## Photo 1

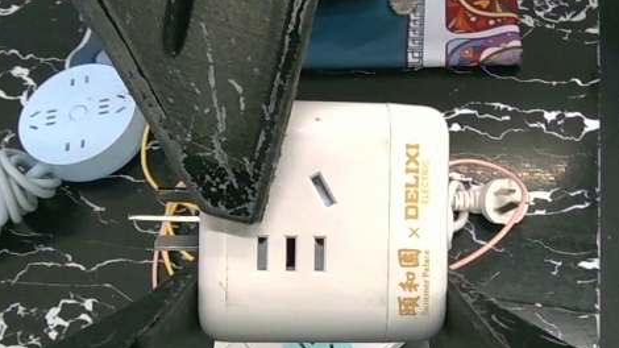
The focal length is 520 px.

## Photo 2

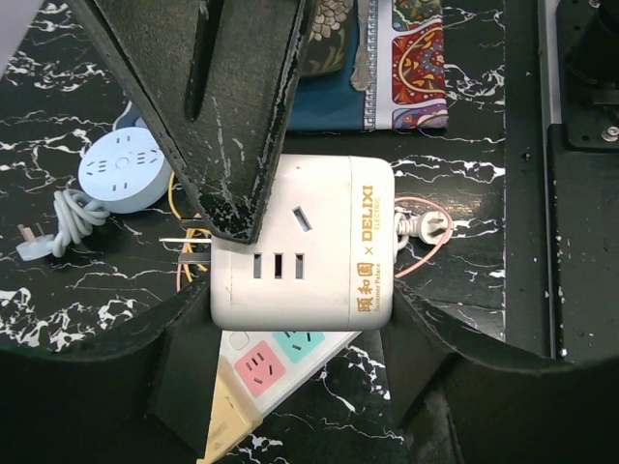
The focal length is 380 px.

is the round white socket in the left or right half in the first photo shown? Left
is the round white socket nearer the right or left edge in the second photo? Left
